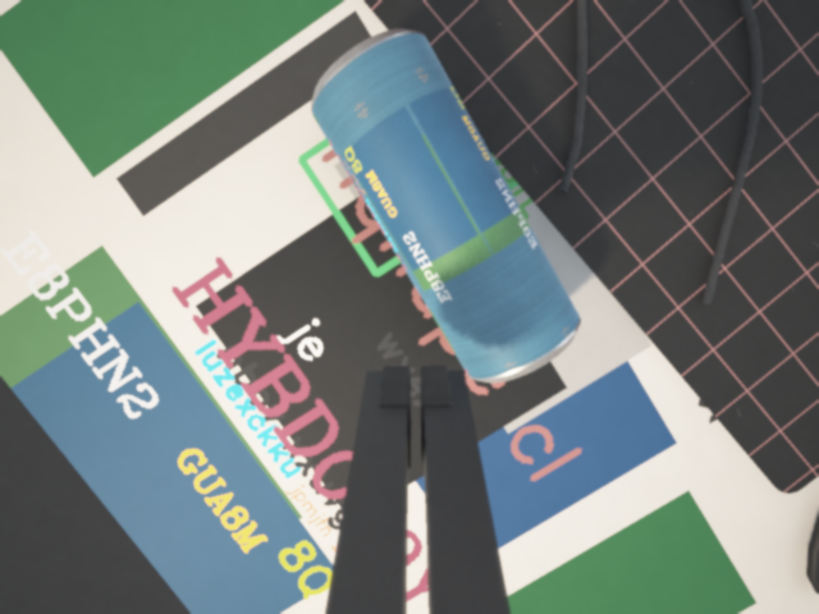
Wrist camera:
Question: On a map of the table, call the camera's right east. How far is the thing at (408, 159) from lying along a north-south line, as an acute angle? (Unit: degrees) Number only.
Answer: 27

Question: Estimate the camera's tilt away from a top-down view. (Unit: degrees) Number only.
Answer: 8

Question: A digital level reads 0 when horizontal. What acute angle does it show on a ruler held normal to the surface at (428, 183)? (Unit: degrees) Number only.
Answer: 83

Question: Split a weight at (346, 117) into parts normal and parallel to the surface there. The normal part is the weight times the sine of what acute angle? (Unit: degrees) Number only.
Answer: 52

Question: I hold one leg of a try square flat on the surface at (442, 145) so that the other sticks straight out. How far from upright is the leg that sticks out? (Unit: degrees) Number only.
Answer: 17

